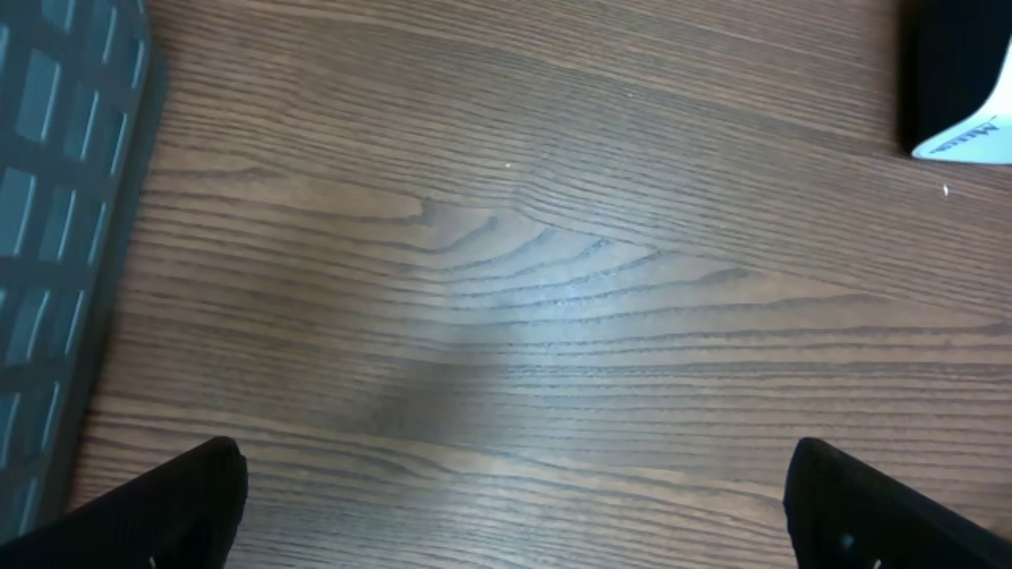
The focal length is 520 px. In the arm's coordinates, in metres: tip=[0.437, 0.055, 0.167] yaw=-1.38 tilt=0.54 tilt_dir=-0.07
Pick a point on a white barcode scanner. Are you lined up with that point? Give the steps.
White barcode scanner: at (960, 125)
Where the gripper would land: (455, 372)
Offset right in the picture ~ 0.264 m
Offset up in the picture ~ 0.131 m
Picture right, in the arm's axes = (cos(yaw), sin(yaw)) = (cos(-1.38), sin(-1.38)) = (0.190, -0.982)
Picture up, in the arm's axes = (-sin(yaw), cos(yaw)) = (0.982, 0.190)
Move = offset right * picture right + offset up * picture up = 0.264 * (0.190, -0.982) + 0.131 * (0.982, 0.190) = (0.179, -0.234) m
New position = tip + move = (0.437, 0.055) + (0.179, -0.234) = (0.616, -0.179) m
Distance to move = sqrt(0.179**2 + (-0.234)**2) = 0.295 m
Lined up (within 0.02 m)? 0.295 >= 0.02, so no
